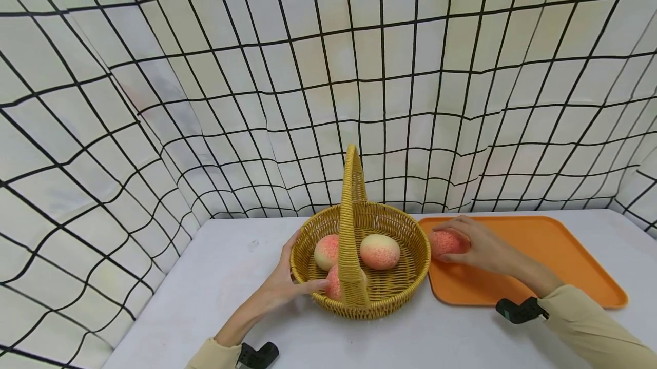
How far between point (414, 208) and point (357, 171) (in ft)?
0.83

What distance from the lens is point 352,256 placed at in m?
0.28

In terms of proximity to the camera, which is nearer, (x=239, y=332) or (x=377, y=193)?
(x=239, y=332)

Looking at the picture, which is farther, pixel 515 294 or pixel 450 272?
pixel 450 272

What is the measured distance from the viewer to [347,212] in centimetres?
28.1

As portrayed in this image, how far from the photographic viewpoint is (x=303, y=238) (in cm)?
50.7

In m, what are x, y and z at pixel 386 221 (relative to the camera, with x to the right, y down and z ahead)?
(0.103, 0.093, 0.557)

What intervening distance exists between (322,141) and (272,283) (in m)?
0.33

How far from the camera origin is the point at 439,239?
0.47 metres

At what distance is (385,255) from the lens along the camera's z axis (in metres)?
0.44

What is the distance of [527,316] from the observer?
13.84 inches

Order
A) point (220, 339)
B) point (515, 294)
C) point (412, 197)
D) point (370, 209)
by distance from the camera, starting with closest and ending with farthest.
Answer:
point (220, 339) → point (515, 294) → point (370, 209) → point (412, 197)

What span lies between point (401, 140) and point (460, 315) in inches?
14.76

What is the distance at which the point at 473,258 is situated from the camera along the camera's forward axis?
40.9 cm

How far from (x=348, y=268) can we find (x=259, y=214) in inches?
18.98

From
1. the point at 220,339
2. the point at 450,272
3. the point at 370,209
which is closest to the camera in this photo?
the point at 220,339

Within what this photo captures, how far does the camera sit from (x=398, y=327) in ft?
1.34

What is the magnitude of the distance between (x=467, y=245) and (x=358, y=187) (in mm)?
236

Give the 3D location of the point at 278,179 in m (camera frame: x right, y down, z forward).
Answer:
(-0.153, -0.012, 0.622)

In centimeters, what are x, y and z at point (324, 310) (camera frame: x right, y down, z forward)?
(-2.7, 24.8, 44.2)

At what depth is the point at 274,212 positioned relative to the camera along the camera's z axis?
70.3cm

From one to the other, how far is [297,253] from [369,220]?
18.9 centimetres
